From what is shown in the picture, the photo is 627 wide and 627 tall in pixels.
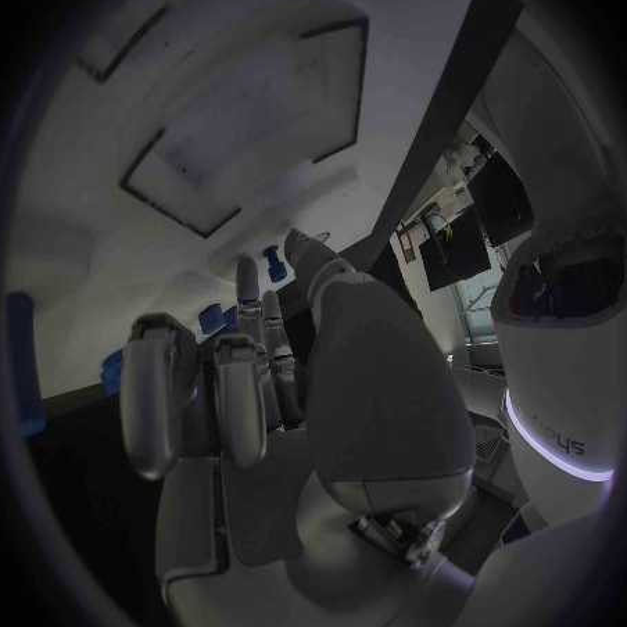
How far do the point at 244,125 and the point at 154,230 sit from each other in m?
0.062

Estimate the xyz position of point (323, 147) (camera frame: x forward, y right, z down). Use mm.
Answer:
(58, 4, -49)

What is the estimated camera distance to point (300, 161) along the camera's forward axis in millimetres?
60

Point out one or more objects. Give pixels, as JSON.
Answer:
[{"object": "board", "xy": [196, 125]}]

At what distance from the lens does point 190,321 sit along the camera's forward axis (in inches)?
6.72

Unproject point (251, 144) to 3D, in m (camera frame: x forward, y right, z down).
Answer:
(0.045, -0.018, -0.040)

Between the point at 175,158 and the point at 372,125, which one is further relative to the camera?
the point at 372,125

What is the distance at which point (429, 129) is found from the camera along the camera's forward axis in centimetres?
9.5

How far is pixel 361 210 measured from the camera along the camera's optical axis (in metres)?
0.171

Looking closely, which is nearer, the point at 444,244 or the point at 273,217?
the point at 273,217

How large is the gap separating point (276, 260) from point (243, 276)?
0.087 ft

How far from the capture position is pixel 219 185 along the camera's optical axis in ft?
0.166

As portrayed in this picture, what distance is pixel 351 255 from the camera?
0.347 m

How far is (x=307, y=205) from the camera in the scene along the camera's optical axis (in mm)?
115

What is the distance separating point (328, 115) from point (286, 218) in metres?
0.071

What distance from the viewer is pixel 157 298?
0.351 ft

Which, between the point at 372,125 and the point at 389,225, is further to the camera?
the point at 389,225

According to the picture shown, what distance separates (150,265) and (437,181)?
1.331 metres
